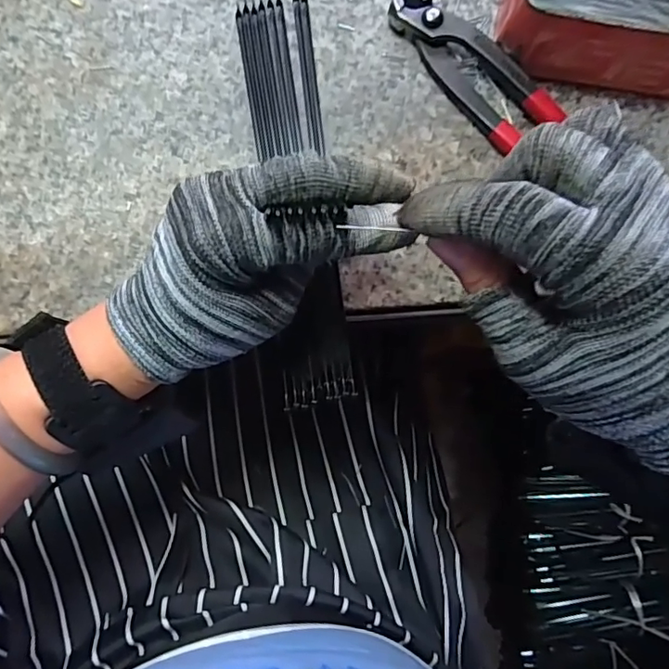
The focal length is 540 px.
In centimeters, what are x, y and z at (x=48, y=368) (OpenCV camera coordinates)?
(-12.5, 1.6, 22.3)

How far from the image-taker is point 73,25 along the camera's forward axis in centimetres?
31.9

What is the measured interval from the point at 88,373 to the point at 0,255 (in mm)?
128

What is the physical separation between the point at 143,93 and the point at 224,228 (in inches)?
6.82

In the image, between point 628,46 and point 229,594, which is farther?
point 229,594

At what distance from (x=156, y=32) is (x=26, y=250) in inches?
5.89

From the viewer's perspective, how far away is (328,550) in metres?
0.418

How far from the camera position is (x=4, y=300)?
0.293 metres

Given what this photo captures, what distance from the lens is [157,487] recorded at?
1.369 ft

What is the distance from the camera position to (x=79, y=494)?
41.3cm

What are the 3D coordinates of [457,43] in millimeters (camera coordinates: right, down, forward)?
(67, -164, 331)

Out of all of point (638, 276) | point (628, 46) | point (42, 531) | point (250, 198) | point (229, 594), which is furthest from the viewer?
point (42, 531)

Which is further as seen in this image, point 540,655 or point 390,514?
point 540,655

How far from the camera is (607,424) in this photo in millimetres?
192

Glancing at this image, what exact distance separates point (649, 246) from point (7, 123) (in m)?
0.328

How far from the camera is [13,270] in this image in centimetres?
29.5

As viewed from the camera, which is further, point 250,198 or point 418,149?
point 418,149

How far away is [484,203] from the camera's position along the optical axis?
6.74 inches

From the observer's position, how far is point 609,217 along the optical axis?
6.49 inches

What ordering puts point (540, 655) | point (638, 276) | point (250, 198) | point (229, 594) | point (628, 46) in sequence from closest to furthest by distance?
1. point (638, 276)
2. point (250, 198)
3. point (628, 46)
4. point (229, 594)
5. point (540, 655)

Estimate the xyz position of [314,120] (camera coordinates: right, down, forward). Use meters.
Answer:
(-0.014, -0.122, 0.321)

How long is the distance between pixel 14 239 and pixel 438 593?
372mm

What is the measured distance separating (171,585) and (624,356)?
332 millimetres
